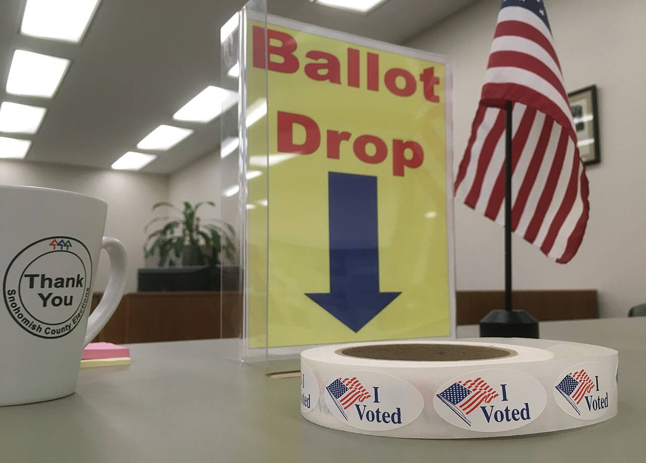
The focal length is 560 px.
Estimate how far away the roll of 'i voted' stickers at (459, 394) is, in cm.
24.7
